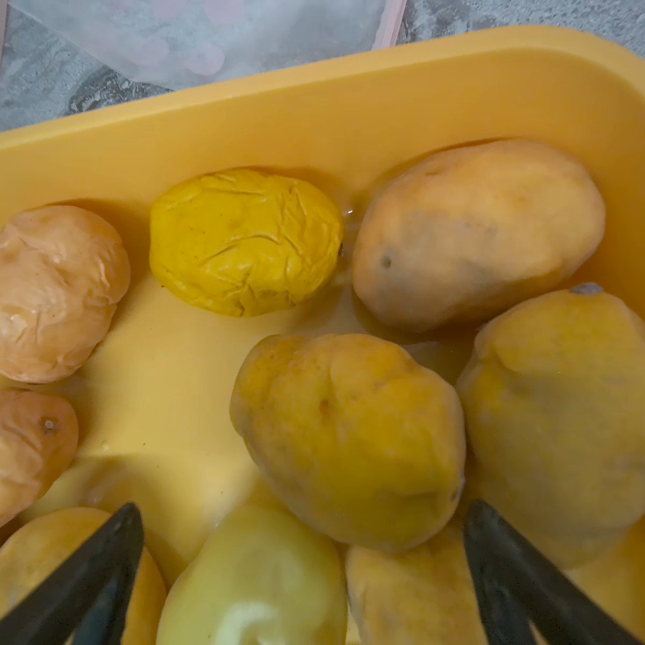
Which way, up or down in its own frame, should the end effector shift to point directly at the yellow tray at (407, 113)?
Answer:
up
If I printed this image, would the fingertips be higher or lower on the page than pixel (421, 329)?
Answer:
lower
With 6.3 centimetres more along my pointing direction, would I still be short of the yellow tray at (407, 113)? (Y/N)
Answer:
Y
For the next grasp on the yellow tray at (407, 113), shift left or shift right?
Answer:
right
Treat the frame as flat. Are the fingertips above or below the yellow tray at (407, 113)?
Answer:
below
